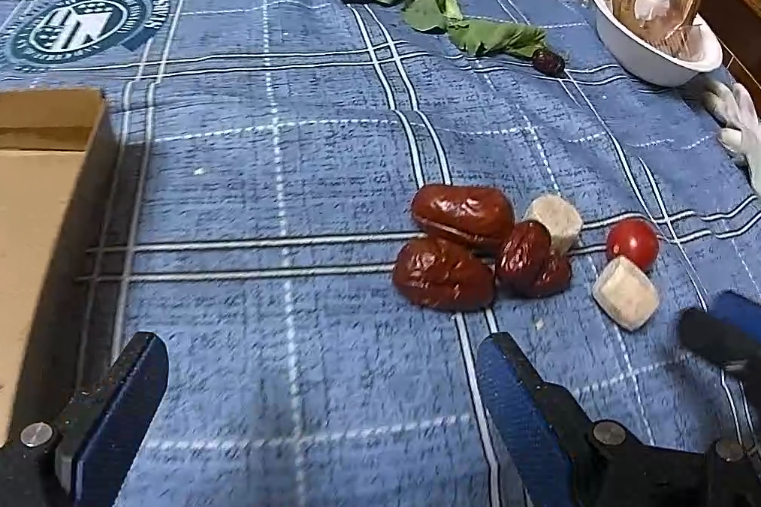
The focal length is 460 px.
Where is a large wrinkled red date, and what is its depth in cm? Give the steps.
Pixel: (436, 274)
Edges: (438, 309), (451, 243)
Span in pixels = sqrt((451 - 438)^2 + (309 - 243)^2) = 67 px
True span ≈ 2.8 cm
Depth = focal length * true span / span in pixels = 460 * 2.8 / 67 = 19.2 cm
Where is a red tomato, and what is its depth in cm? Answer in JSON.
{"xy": [632, 239], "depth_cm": 19.4}
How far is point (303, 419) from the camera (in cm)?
15.7
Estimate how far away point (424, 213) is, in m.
0.205
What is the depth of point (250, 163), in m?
0.233
